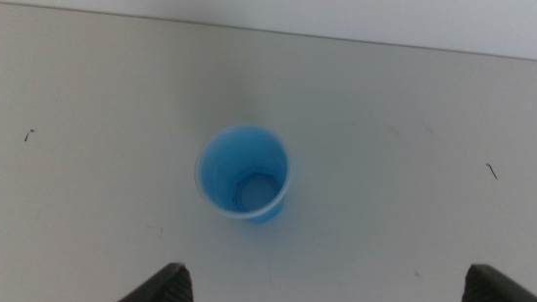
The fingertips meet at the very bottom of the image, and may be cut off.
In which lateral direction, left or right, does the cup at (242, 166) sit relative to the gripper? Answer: Easy: left.
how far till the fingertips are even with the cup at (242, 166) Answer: Around 26.9 cm forward.
